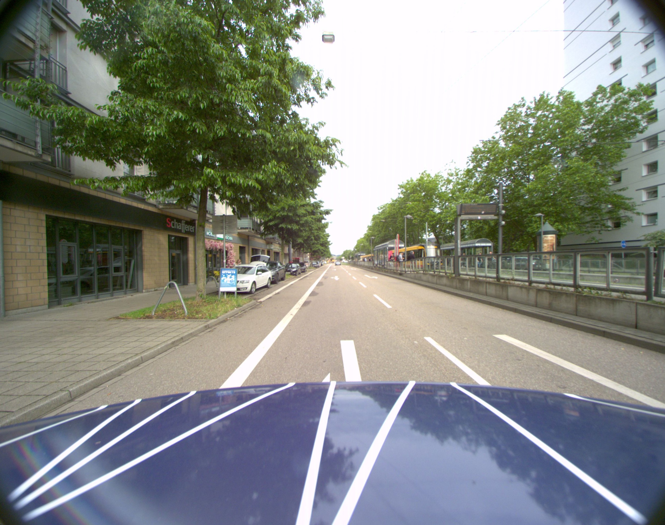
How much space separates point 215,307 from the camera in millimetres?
7670

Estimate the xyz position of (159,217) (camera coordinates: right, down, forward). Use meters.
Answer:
(-8.85, -2.41, 11.85)

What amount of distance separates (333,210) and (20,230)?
19.9 metres

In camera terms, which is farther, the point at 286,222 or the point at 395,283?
the point at 286,222

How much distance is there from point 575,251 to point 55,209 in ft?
166

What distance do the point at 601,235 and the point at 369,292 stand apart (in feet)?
124

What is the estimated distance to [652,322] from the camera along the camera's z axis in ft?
12.6

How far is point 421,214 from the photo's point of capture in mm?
40750

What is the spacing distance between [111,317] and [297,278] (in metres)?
16.4

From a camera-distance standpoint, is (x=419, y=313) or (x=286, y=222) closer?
(x=419, y=313)

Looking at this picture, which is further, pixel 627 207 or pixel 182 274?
pixel 627 207

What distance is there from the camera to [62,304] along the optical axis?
26.3 ft

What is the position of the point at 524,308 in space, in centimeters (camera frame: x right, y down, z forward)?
(527, 118, 645)

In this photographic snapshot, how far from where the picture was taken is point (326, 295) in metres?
11.4

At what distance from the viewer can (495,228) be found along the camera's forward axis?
40307 mm

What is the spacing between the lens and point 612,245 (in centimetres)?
2737

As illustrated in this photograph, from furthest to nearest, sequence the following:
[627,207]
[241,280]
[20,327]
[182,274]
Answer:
[627,207] → [182,274] → [241,280] → [20,327]

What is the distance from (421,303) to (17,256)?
12.5m

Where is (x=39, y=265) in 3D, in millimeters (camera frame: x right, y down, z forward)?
(-8955, 2, 7097)

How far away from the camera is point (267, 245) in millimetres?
31272

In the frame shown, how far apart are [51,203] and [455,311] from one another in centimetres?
1302

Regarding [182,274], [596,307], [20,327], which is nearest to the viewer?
[596,307]

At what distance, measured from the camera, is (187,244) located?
14.3 metres
